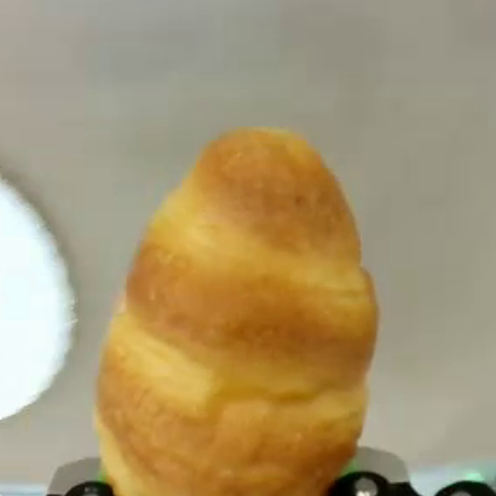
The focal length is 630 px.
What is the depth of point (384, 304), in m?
0.41
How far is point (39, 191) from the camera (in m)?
0.37
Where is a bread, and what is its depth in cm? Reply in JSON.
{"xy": [240, 359], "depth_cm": 9.3}
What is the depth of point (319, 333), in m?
0.09
